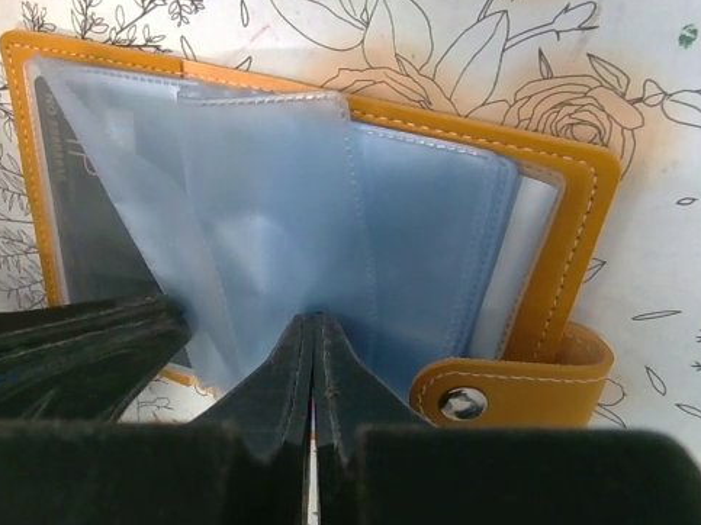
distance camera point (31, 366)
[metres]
I'd say 0.134 metres.

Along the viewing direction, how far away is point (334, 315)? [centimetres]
Maybe 14.8 centimetres.

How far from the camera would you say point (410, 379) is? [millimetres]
The camera is 149 millimetres from point (410, 379).

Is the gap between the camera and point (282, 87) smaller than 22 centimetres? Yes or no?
Yes

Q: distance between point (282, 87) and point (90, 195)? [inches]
About 2.7 inches apart.

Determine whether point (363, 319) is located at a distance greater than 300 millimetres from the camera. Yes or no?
No

